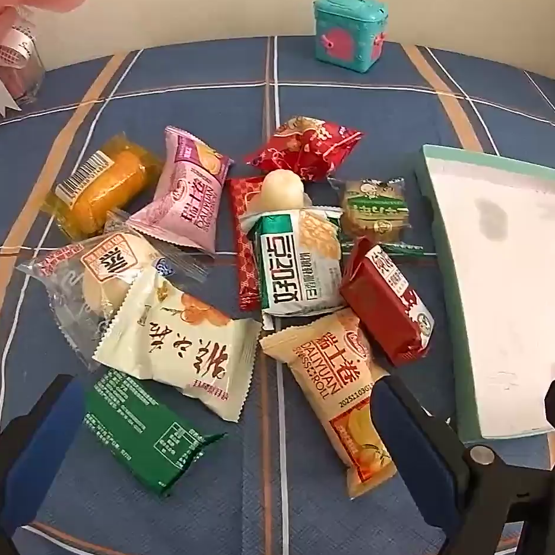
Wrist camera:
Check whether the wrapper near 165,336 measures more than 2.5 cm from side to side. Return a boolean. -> True
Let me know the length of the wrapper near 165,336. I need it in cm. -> 8.8 cm
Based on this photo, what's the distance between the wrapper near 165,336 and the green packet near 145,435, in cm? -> 5.8 cm
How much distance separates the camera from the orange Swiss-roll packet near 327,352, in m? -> 0.185 m
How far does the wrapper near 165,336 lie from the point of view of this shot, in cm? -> 20.6 cm
